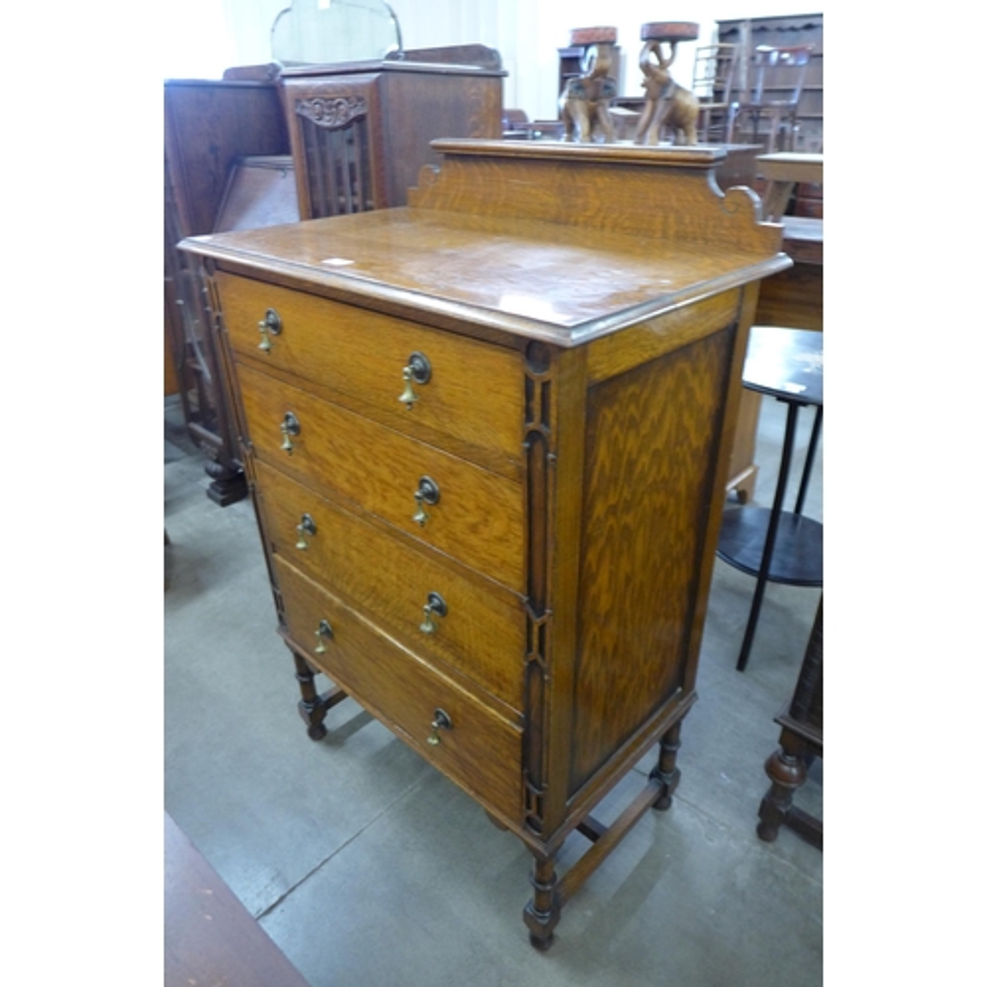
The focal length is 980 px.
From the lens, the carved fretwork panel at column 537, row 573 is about 149cm away.
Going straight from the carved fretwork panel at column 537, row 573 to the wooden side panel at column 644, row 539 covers 26cm.
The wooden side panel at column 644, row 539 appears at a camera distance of 166cm.
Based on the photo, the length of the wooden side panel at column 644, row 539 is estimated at 78cm.
